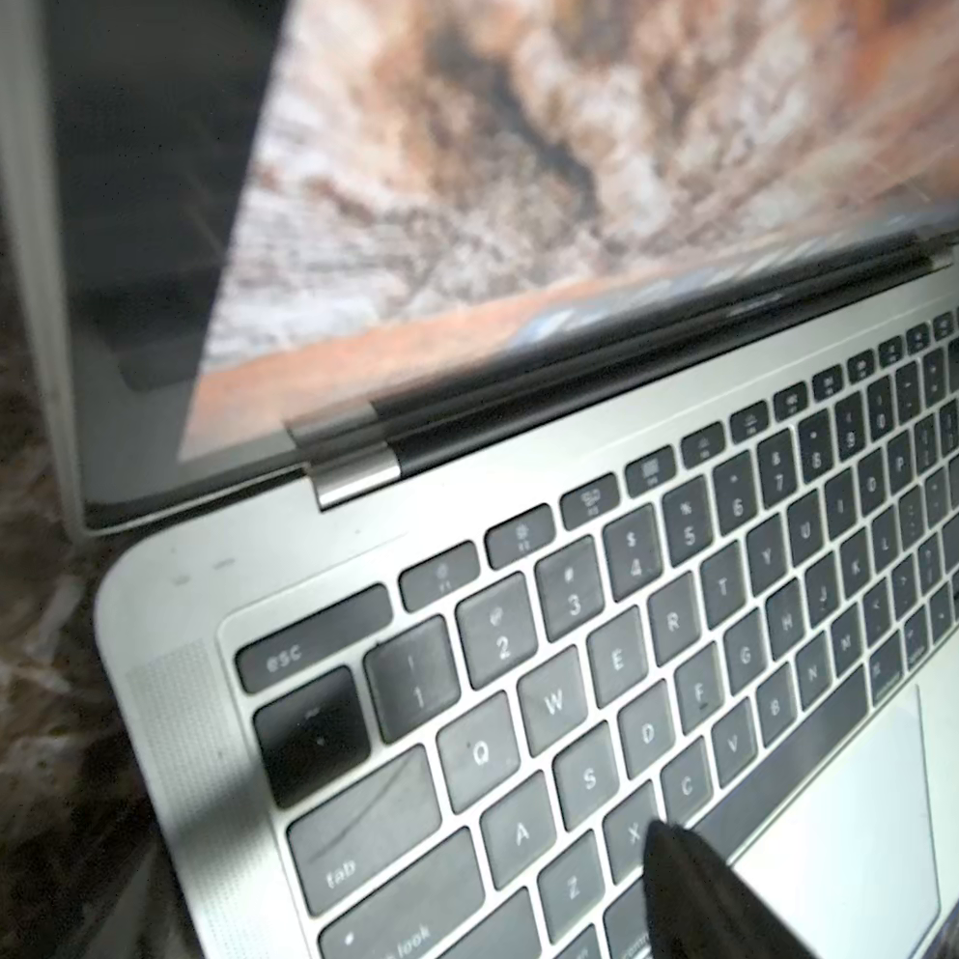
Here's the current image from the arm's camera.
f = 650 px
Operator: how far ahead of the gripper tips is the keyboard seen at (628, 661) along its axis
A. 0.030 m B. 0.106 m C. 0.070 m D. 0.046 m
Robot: D
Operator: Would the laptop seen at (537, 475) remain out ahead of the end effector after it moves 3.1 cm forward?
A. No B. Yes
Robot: B
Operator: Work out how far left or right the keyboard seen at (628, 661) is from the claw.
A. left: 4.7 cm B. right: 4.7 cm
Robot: B
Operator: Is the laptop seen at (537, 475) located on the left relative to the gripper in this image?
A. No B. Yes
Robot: A
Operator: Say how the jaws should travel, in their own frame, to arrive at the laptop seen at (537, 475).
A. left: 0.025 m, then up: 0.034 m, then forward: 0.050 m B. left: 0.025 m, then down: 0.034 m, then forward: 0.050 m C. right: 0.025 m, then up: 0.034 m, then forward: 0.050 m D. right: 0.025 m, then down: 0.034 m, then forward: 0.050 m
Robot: C
